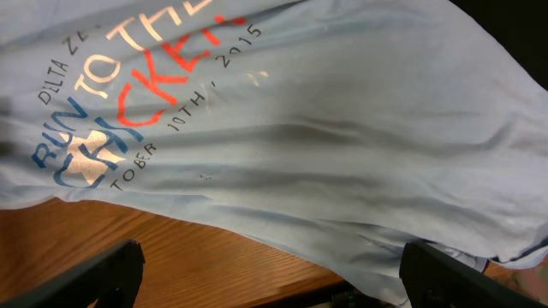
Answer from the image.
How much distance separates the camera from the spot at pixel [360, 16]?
25.4 centimetres

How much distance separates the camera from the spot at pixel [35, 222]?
37.2 centimetres

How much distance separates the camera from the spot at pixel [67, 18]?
27.4 centimetres

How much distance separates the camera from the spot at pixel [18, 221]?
37.3 centimetres

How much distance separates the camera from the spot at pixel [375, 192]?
31.6 centimetres

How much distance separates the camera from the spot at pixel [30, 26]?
27.9 centimetres

